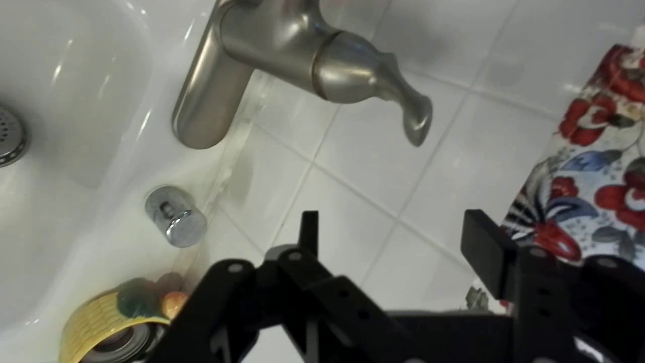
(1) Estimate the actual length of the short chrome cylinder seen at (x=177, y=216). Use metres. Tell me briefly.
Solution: close to 0.073m
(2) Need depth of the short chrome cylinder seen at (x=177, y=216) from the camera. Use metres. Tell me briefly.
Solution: Roughly 0.358m from the viewpoint.
